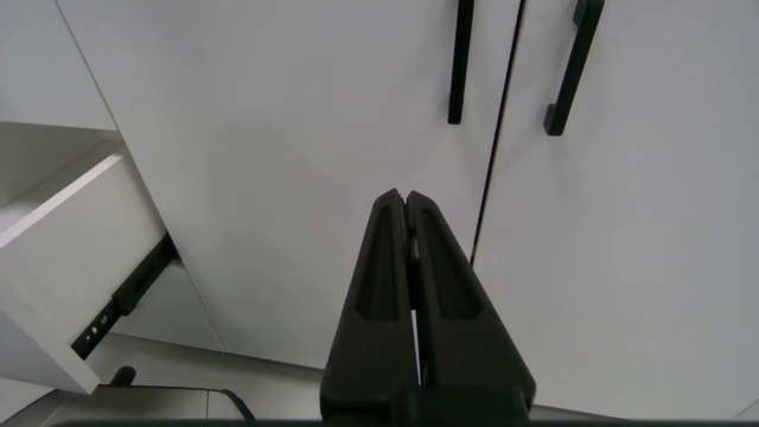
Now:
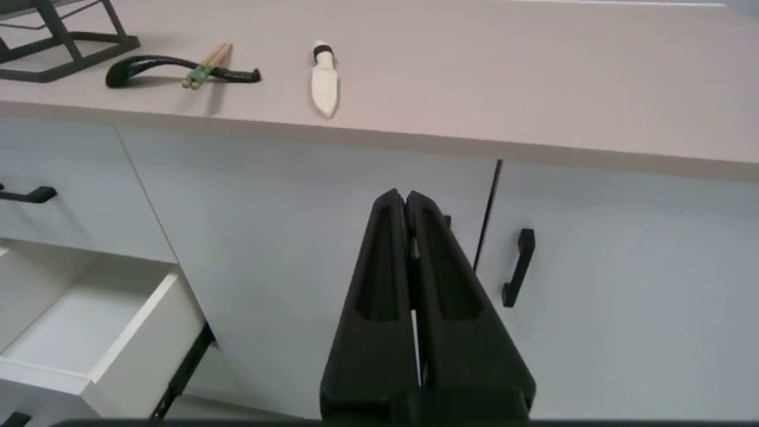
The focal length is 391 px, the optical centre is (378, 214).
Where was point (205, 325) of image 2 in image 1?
[165, 235]
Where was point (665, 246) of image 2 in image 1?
out of view
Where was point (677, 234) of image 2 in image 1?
out of view
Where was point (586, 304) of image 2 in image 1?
[670, 117]
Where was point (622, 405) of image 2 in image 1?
[700, 305]
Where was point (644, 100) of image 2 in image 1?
out of view
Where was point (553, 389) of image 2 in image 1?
[606, 286]
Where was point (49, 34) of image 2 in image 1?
out of view
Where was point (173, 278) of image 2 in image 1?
[116, 158]
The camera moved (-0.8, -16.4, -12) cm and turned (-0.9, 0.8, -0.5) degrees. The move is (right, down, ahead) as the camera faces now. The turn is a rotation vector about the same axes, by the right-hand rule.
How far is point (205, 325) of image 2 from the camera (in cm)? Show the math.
Same point in image 1: (165, 235)
Lens distortion: small
With the camera's turn undone = (165, 235) rotated by (0.9, -0.8, 0.5) degrees = (158, 227)
Shift in y = 227 - 325 = -98 px
Pixels from centre = 227 - 214 = 13 px
Depth = (focal length * move down - pixels from centre * move ahead) / shift = (391 * (-16.4) - 13 * (-12)) / (-98) = (-6412.4 - (-156)) / (-98) = -6256.4 / (-98) = 63.8 cm
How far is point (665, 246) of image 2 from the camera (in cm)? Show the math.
Same point in image 1: out of view, so can't triangulate
Depth ≈ 33.3 cm
